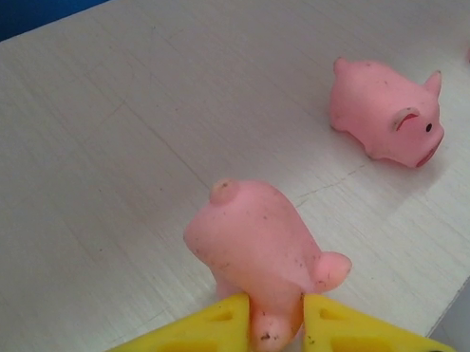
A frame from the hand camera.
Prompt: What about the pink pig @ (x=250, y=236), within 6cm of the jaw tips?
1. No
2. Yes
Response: 2

